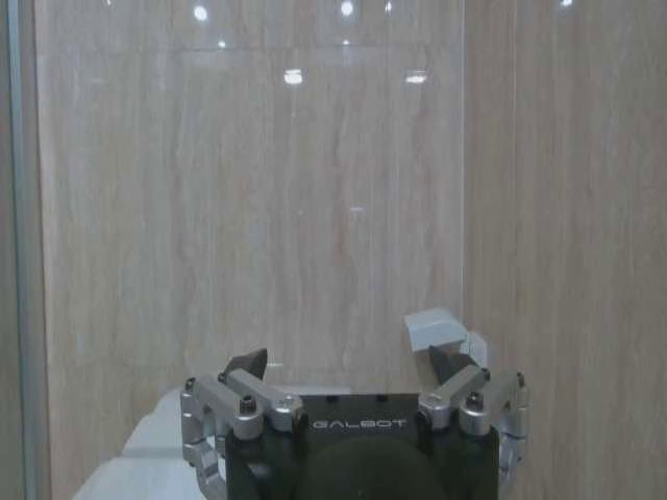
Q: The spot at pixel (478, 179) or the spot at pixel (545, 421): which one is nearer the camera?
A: Of the spot at pixel (545, 421) and the spot at pixel (478, 179), the one nearer the lens is the spot at pixel (545, 421).
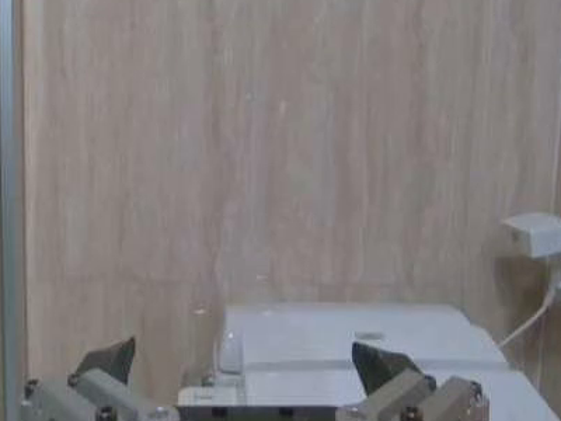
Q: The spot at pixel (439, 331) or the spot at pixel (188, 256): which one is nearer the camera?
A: Of the spot at pixel (188, 256) and the spot at pixel (439, 331), the one nearer the lens is the spot at pixel (439, 331).
